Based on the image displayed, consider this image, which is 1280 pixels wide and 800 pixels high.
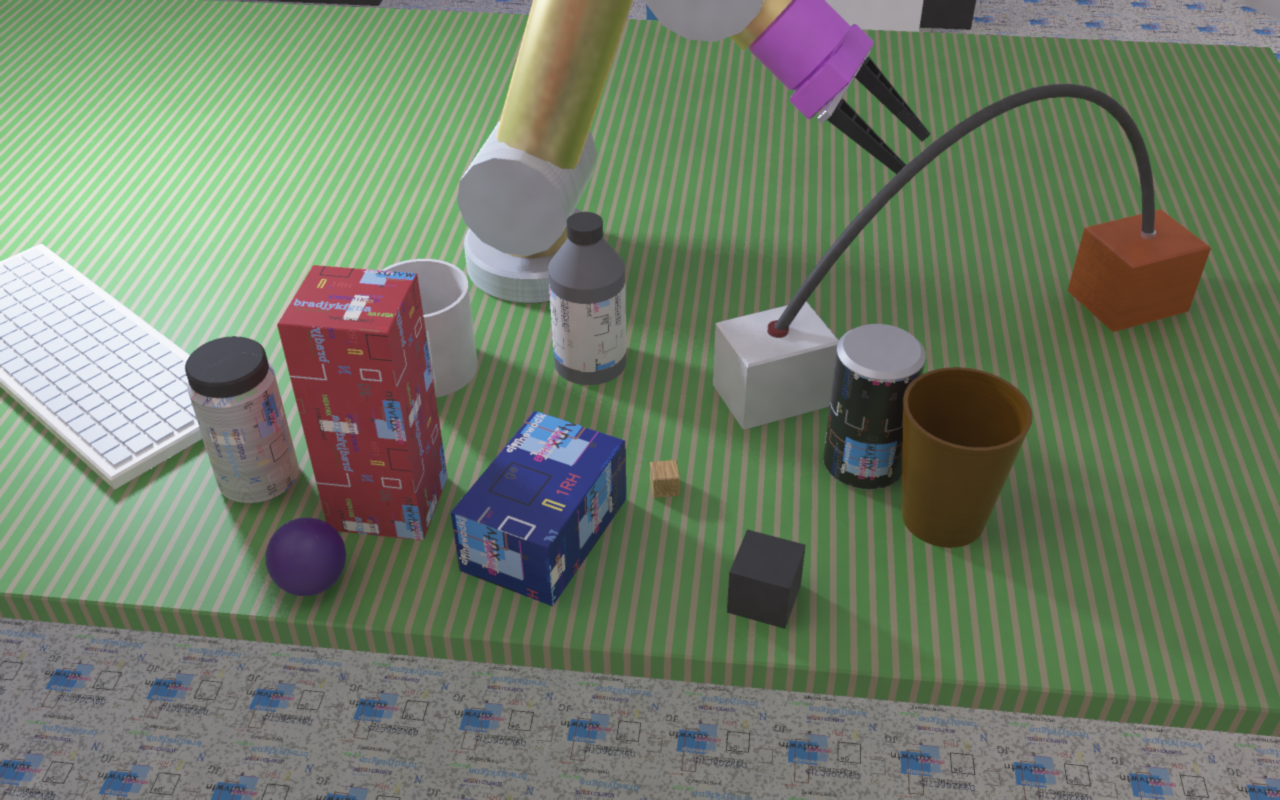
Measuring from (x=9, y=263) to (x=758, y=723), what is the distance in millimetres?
1239

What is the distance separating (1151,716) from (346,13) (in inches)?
52.89

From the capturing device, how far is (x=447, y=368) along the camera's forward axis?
106.0cm

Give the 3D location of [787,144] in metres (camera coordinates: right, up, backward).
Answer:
(0.167, 0.290, -1.404)

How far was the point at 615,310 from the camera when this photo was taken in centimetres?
104.6

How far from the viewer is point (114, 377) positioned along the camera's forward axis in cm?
107.1

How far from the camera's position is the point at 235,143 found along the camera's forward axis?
1.41 metres

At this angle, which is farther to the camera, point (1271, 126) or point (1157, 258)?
point (1271, 126)

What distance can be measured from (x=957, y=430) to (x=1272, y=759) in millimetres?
1261

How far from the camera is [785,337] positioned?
1020 millimetres

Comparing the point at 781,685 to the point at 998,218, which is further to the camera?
the point at 998,218

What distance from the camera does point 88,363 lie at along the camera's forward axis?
42.75 inches

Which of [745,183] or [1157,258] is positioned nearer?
[1157,258]

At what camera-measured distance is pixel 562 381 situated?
42.92 inches

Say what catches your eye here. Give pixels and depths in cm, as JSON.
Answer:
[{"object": "can", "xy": [870, 405], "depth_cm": 92.4}]

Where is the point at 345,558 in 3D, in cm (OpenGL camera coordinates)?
(-21.4, -11.5, -90.0)

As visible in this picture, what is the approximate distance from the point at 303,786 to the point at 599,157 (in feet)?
3.47

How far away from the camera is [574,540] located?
2.949 feet
